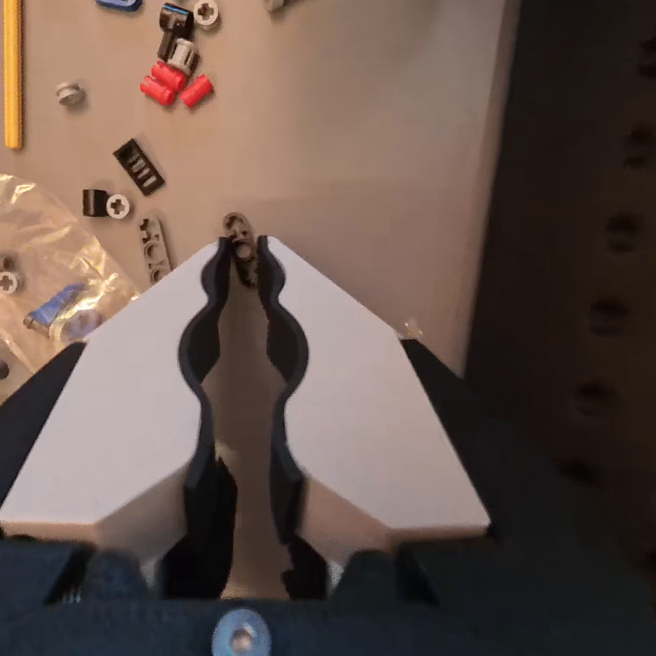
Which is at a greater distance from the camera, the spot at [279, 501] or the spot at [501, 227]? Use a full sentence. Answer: Out of the spot at [279, 501] and the spot at [501, 227], the one further from the camera is the spot at [501, 227].
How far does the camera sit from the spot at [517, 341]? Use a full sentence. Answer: The spot at [517, 341] lies at roughly 14.5 centimetres from the camera.
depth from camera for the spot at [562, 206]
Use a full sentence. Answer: The camera is separated from the spot at [562, 206] by 13.8 centimetres.
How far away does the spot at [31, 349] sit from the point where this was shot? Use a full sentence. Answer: In this image, the depth of the spot at [31, 349] is roughly 15.0 centimetres.
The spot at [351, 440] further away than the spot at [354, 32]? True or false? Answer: False.
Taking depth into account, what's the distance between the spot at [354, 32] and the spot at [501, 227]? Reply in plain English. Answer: Straight-line distance, the spot at [354, 32] to the spot at [501, 227]: 7.0 centimetres.
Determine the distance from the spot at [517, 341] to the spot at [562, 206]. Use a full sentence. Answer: distance from the spot at [517, 341] to the spot at [562, 206] is roughly 3.7 centimetres
